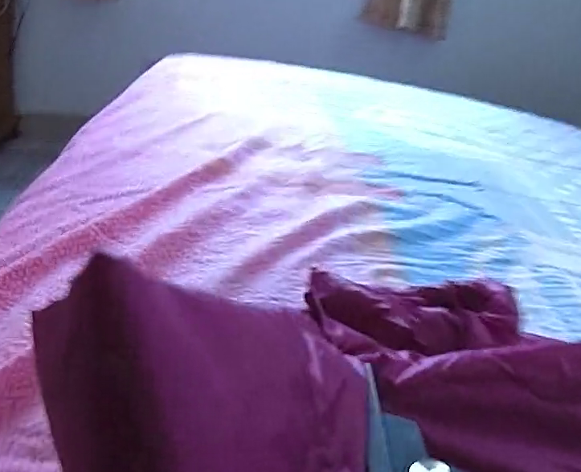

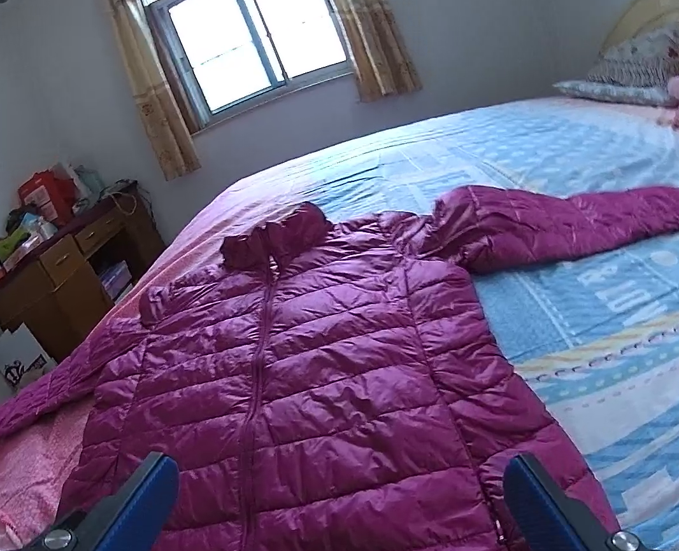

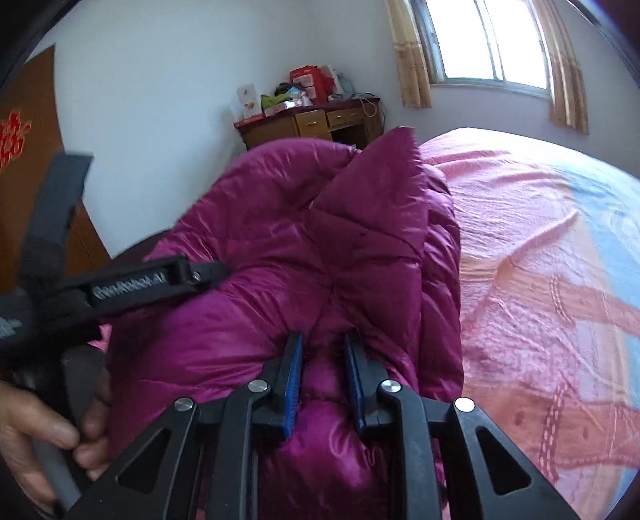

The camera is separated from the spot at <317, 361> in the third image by 4.3 inches.
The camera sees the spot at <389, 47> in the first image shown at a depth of 75.9 inches.
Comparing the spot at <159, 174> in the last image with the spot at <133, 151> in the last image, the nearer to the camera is the spot at <133, 151> in the last image.
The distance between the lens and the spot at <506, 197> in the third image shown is 9.8 inches.
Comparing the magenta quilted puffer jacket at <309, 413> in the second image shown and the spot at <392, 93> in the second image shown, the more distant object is the spot at <392, 93> in the second image shown.
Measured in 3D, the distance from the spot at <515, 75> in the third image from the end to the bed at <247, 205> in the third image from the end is 76.1 inches.
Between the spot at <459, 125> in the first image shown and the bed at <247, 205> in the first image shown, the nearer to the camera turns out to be the bed at <247, 205> in the first image shown.
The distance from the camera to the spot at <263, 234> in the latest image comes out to 6.9 inches.
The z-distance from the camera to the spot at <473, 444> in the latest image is 1.9 inches.
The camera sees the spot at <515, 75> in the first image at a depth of 78.0 inches.
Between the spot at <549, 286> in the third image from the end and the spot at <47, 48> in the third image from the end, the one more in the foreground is the spot at <549, 286> in the third image from the end.
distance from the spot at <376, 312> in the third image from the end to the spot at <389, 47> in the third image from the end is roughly 72.3 inches
